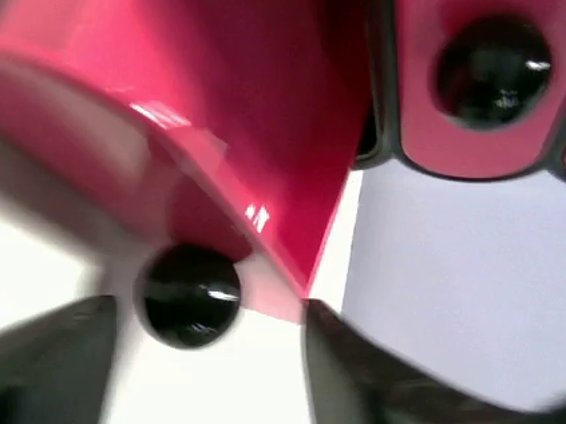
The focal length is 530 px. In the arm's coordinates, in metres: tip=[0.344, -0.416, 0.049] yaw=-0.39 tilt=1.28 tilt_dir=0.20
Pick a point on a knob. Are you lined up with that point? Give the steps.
Knob: at (494, 70)
Where the gripper would land if lowered vertically: (205, 308)
Gap right in the picture ≈ 0.032 m
Gap up in the picture ≈ 0.064 m
Picture right, in the arm's axes = (cos(yaw), sin(yaw)) = (cos(-0.39), sin(-0.39)) = (0.925, -0.380)
Picture up, in the arm's axes = (-sin(yaw), cos(yaw)) = (0.380, 0.925)
Move = gap right · picture right + gap up · picture up = 0.032 · (0.925, -0.380) + 0.064 · (0.380, 0.925) = (0.054, 0.047) m
Target = tip + move = (0.344, -0.416) + (0.054, 0.047) = (0.398, -0.369) m
Distance to move = √(0.054² + 0.047²) = 0.072 m
Lined up (within 0.02 m)? 0.072 ≥ 0.02, so no
